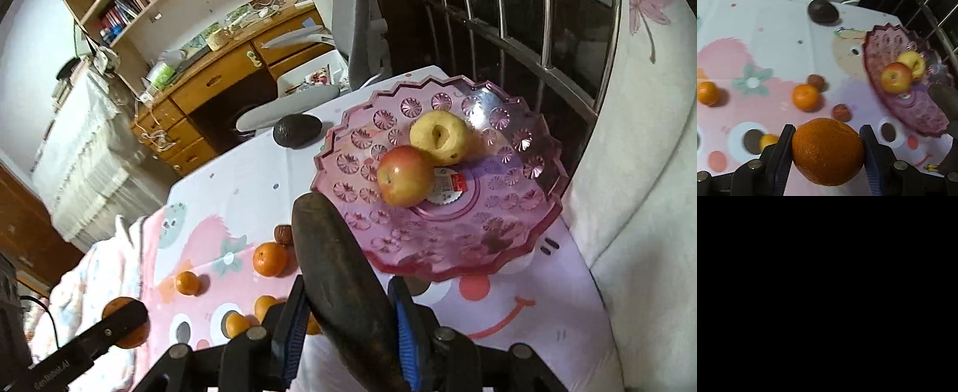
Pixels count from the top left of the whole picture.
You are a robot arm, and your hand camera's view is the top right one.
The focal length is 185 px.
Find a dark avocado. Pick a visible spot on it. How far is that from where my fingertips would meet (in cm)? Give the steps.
Where the fingertips would meet: at (824, 132), depth ≈ 13.1 cm
Dark avocado: at (823, 11), depth ≈ 39.7 cm
Ahead = object depth - fingertip depth = 39.7 - 13.1 = 26.6 cm
Right of the fingertips ≈ -0.4 cm
Down from the fingertips ≈ -19.8 cm
Straight-line distance = sqrt(ahead^2 + right^2 + down^2) = sqrt(26.6^2 + (-0.4)^2 + (-19.8)^2) = 33.2 cm
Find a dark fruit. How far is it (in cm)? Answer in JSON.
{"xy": [953, 103], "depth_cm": 19.0}
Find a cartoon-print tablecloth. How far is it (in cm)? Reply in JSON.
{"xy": [729, 59], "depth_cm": 31.5}
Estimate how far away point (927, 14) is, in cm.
57.5
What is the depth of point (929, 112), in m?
0.375
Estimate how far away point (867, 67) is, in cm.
30.9
